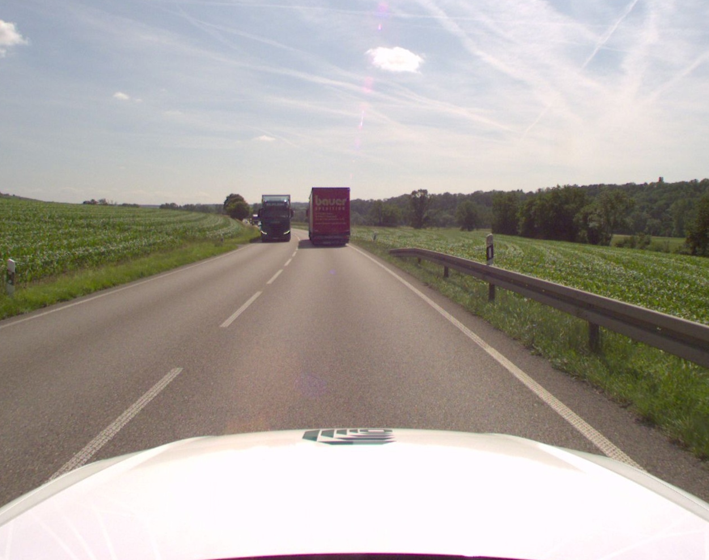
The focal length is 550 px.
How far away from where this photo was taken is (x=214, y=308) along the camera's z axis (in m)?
10.2

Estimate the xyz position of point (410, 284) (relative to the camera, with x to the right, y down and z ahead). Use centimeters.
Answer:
(130, 8, 1341)

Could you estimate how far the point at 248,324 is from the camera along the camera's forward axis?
27.8 ft

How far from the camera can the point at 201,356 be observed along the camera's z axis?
649 cm

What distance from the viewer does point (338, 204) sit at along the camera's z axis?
35.8 m

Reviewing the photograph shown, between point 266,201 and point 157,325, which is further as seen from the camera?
point 266,201

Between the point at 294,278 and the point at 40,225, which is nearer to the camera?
the point at 294,278

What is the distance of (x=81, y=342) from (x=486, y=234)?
686 centimetres

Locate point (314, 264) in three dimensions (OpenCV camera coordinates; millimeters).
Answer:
(-1506, -611, 20268)

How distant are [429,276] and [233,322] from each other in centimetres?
658

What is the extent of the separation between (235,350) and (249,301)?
14.1 feet

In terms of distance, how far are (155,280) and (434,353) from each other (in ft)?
36.6

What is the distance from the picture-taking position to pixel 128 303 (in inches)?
430

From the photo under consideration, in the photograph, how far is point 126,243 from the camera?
29427 millimetres

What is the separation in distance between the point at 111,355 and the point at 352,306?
14.5 feet

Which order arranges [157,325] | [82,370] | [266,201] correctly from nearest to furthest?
[82,370] → [157,325] → [266,201]

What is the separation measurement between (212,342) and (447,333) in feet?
10.3

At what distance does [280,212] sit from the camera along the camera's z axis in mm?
49008

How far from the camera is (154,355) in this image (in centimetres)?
655

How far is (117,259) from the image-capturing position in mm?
25166

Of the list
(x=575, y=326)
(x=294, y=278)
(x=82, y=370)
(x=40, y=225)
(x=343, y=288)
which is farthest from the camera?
(x=40, y=225)

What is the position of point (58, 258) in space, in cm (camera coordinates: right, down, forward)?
(-1148, -86, 2095)

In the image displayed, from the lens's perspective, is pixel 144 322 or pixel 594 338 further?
pixel 144 322
